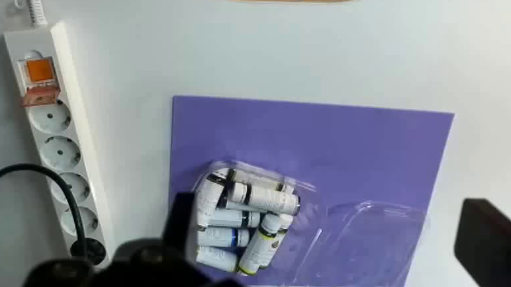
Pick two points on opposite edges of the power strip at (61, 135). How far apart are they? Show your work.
Physical size ≈ 25.5 cm
Endpoints: (33, 29), (94, 255)
Size in the image = √((94 - 33)² + (255 - 29)²) = 234 px
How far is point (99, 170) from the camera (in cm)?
55.6
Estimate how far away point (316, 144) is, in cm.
56.5
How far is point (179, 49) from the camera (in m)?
0.505
